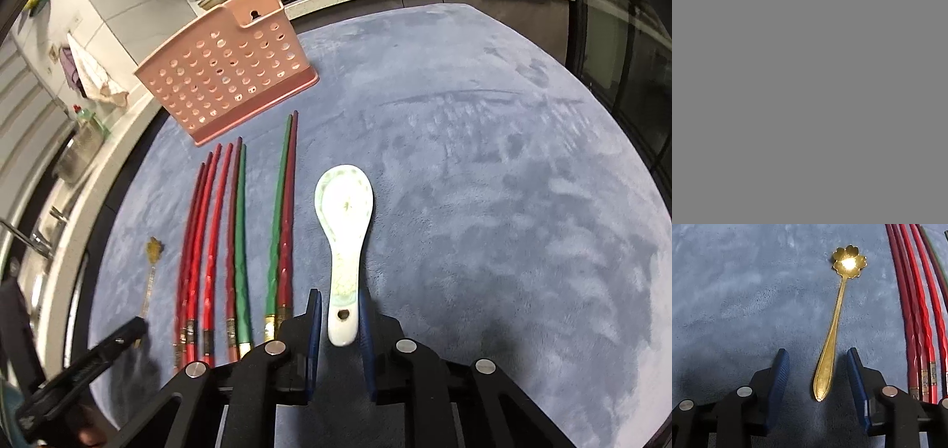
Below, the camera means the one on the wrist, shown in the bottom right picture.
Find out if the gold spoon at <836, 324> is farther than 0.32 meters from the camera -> no
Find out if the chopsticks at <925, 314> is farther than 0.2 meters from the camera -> no
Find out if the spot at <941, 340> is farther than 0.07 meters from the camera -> yes
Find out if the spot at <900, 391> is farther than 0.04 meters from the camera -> yes
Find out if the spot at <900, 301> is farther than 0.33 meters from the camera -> no
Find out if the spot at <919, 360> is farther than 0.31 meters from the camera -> no
